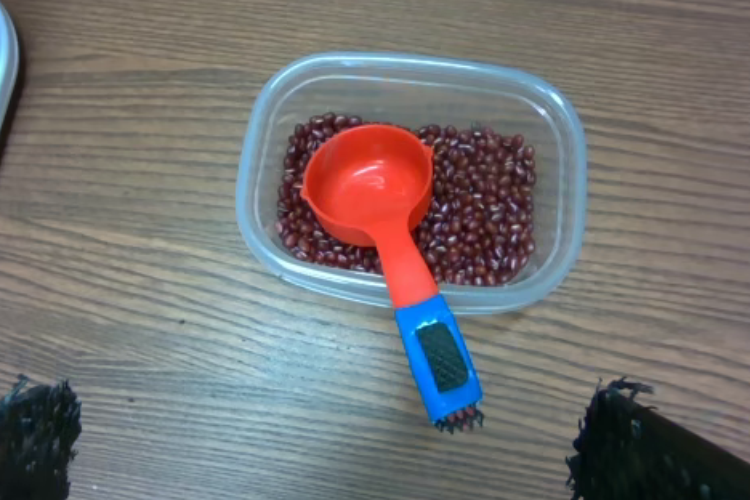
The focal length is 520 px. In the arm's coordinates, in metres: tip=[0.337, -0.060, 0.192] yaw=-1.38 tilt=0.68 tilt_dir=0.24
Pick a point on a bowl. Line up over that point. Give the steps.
Bowl: pixel (407, 90)
Spot straight below the gripper: (349, 377)
Offset right in the image ≈ 0.032 m
Offset up in the image ≈ 0.145 m
Image right, in the arm's axes = (cos(yaw), sin(yaw)) = (cos(-1.38), sin(-1.38)) = (0.190, -0.982)
Image up, in the arm's axes = (-sin(yaw), cos(yaw)) = (0.982, 0.190)
Move = offset right × image right + offset up × image up = 0.032 × (0.190, -0.982) + 0.145 × (0.982, 0.190) = (0.148, -0.004) m
New position = tip + move = (0.337, -0.060) + (0.148, -0.004) = (0.485, -0.064) m
Length of the move = √(0.148² + (-0.004)²) = 0.148 m
Lined up to begin with (within 0.02 m)? 0.148 ≥ 0.02, so no
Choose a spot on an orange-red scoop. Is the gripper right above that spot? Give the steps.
Orange-red scoop: pixel (367, 170)
Spot straight below the gripper: (349, 377)
Offset right in the image ≈ 0.011 m
Offset up in the image ≈ 0.109 m
Image right, in the arm's axes = (cos(yaw), sin(yaw)) = (cos(-1.38), sin(-1.38)) = (0.190, -0.982)
Image up, in the arm's axes = (-sin(yaw), cos(yaw)) = (0.982, 0.190)
Move = offset right × image right + offset up × image up = 0.011 × (0.190, -0.982) + 0.109 × (0.982, 0.190) = (0.109, 0.010) m
New position = tip + move = (0.337, -0.060) + (0.109, 0.010) = (0.446, -0.050) m
Length of the move = √(0.109² + 0.010²) = 0.109 m
Lined up (within 0.02 m)? 0.109 ≥ 0.02, so no
